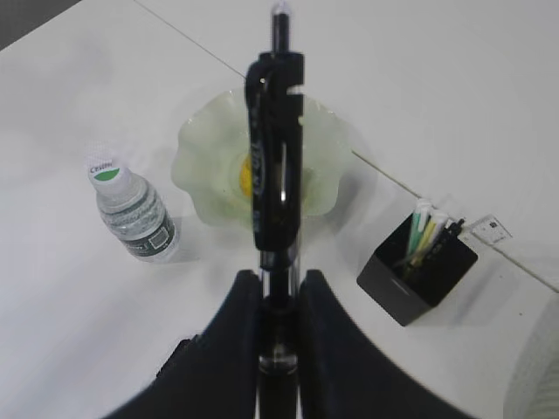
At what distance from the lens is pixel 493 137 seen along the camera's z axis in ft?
1.977

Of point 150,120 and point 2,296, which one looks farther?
point 150,120

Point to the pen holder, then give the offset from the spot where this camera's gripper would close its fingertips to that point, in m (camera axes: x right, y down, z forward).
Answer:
[419, 279], offset (0.140, 0.062, 0.310)

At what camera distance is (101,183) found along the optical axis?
37.4cm

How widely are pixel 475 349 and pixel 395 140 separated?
28.1 centimetres

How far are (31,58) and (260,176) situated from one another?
72.5 centimetres

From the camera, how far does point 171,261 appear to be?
520 millimetres

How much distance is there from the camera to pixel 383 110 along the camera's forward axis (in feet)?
2.055

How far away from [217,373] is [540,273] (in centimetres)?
54.9

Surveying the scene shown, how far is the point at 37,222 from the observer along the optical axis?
546mm

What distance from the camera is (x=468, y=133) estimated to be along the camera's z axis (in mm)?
606

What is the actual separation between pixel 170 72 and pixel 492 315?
54.8cm

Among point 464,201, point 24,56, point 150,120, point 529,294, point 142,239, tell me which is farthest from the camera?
point 24,56

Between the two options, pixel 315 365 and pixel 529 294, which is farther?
pixel 529 294

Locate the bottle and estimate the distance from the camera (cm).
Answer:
(134, 215), 42.1 cm

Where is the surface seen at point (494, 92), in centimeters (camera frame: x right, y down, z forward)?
(31.5, -14.7, 63.8)

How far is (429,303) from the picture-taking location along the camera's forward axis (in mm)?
399

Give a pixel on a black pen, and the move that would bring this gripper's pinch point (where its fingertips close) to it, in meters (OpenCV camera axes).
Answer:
(275, 157), offset (0.000, -0.033, -0.024)

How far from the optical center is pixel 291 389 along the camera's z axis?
11.0 centimetres

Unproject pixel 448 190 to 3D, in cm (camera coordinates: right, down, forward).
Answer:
(22.0, -0.3, 56.6)

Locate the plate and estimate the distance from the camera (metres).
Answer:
(327, 148), 0.559 metres
